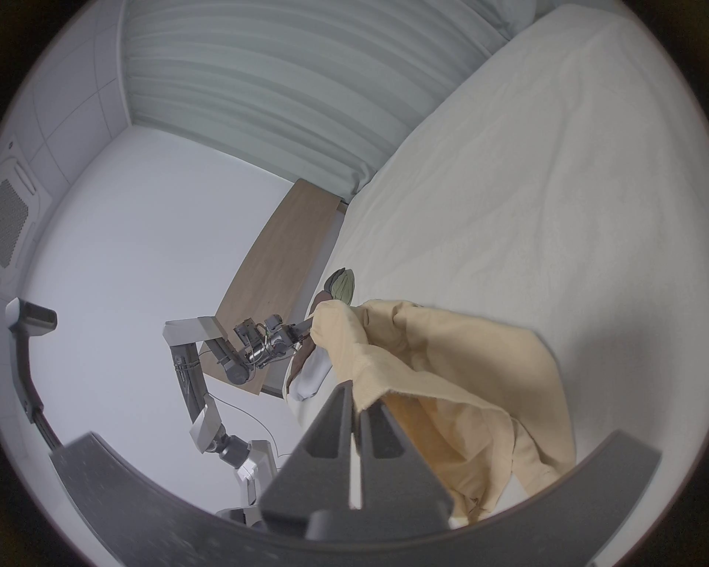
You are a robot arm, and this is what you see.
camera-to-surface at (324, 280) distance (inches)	41.0
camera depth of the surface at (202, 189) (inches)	42.9
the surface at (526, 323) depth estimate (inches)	6.0
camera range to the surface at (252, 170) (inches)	51.6
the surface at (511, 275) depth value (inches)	7.4
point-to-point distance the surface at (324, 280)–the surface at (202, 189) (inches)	46.1
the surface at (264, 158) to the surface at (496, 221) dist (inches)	62.5
